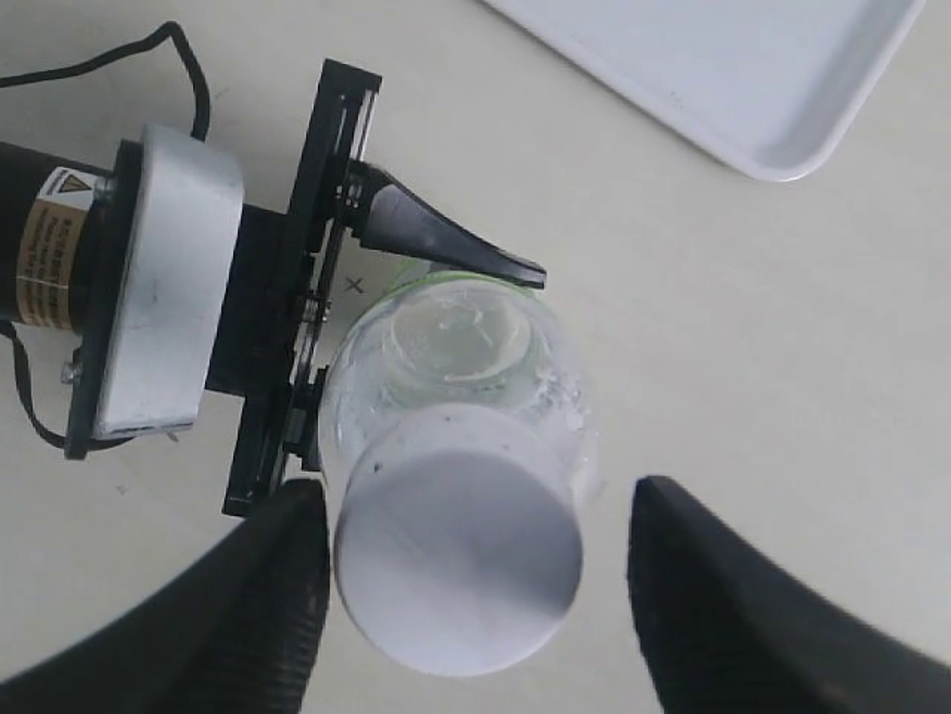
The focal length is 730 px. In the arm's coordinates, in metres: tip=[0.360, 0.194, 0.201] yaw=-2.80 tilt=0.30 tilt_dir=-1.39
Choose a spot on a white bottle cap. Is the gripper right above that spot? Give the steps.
White bottle cap: at (456, 549)
Going straight down, the gripper lands at: (482, 534)
Offset right in the picture: about -0.005 m
Offset up in the picture: about 0.004 m
Picture right, in the arm's axes = (cos(yaw), sin(yaw)) = (cos(-2.80), sin(-2.80)) = (-0.942, -0.335)
Picture up, in the arm's axes = (-sin(yaw), cos(yaw)) = (0.335, -0.942)
Move = offset right * picture right + offset up * picture up = -0.005 * (-0.942, -0.335) + 0.004 * (0.335, -0.942) = (0.006, -0.002) m
Goal = tip + move = (0.360, 0.194) + (0.006, -0.002) = (0.366, 0.192) m
Distance to move = sqrt(0.006^2 + (-0.002)^2) = 0.006 m
Lined up (within 0.02 m)? 0.006 < 0.02, so yes
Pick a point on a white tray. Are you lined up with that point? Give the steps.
White tray: at (764, 81)
Going straight down, the gripper lands at: (482, 534)
Offset right in the picture: about 0.150 m
Offset up in the picture: about 0.140 m
Picture right, in the arm's axes = (cos(yaw), sin(yaw)) = (cos(-2.80), sin(-2.80)) = (-0.942, -0.335)
Picture up, in the arm's axes = (-sin(yaw), cos(yaw)) = (0.335, -0.942)
Move = offset right * picture right + offset up * picture up = 0.150 * (-0.942, -0.335) + 0.140 * (0.335, -0.942) = (-0.094, -0.182) m
Goal = tip + move = (0.360, 0.194) + (-0.094, -0.182) = (0.266, 0.012) m
Distance to move = sqrt((-0.094)^2 + (-0.182)^2) = 0.205 m
Lined up (within 0.02 m)? 0.205 >= 0.02, so no
